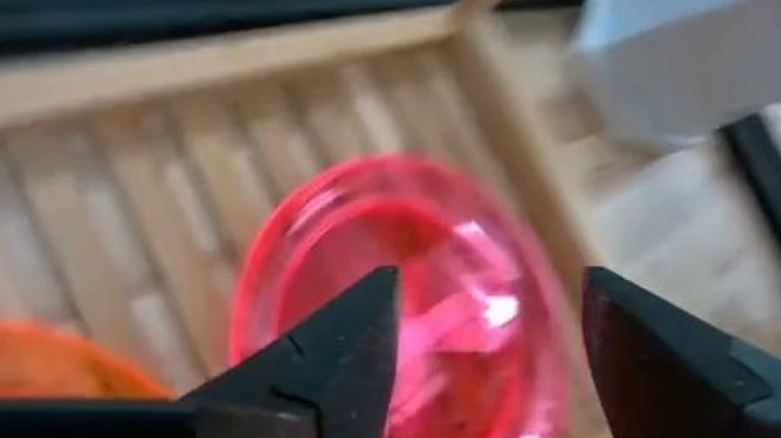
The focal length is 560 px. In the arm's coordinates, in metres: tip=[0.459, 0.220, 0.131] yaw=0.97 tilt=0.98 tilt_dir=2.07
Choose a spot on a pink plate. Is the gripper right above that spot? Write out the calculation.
Pink plate: at (448, 332)
Going straight down, the gripper lands at: (279, 382)
Error right in the image: about 0.073 m
Error up in the image: about 0.028 m
Image right, in the arm's axes = (cos(yaw), sin(yaw)) = (cos(0.97), sin(0.97)) = (0.565, 0.825)
Image up, in the arm's axes = (-sin(yaw), cos(yaw)) = (-0.825, 0.565)
Move = error right * image right + error up * image up = 0.073 * (0.565, 0.825) + 0.028 * (-0.825, 0.565) = (0.018, 0.076) m
Goal = tip + move = (0.459, 0.220) + (0.018, 0.076) = (0.477, 0.296) m
Length of the move = sqrt(0.018^2 + 0.076^2) = 0.078 m
Lined up (within 0.02 m)? 0.078 >= 0.02, so no
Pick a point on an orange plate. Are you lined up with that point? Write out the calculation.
Orange plate: at (12, 366)
Going straight down, the gripper lands at: (279, 382)
Error right in the image: about -0.081 m
Error up in the image: about -0.005 m, ignoring height (the point only appears above the landing spot because of the viewpoint)
Image right, in the arm's axes = (cos(yaw), sin(yaw)) = (cos(0.97), sin(0.97)) = (0.565, 0.825)
Image up, in the arm's axes = (-sin(yaw), cos(yaw)) = (-0.825, 0.565)
Move = error right * image right + error up * image up = -0.081 * (0.565, 0.825) + (-0.005) * (-0.825, 0.565) = (-0.042, -0.070) m
Goal = tip + move = (0.459, 0.220) + (-0.042, -0.070) = (0.417, 0.150) m
Length of the move = sqrt((-0.042)^2 + (-0.070)^2) = 0.082 m
Lined up (within 0.02 m)? 0.082 >= 0.02, so no
